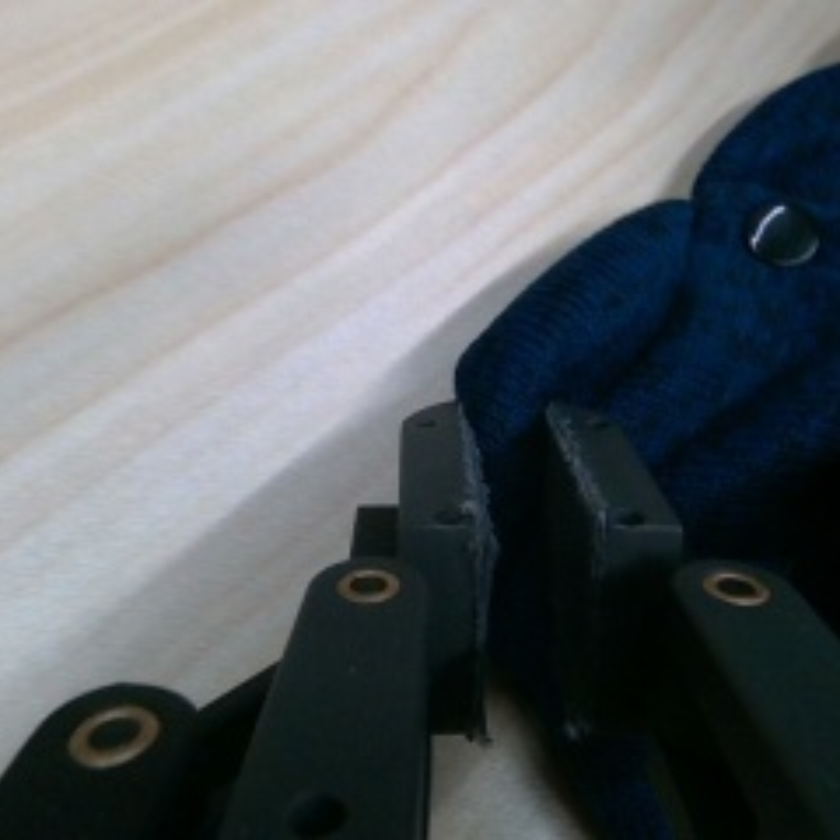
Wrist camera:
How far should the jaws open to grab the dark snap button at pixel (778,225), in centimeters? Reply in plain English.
From the image, the width of the dark snap button at pixel (778,225) is estimated at 1.1 centimeters.

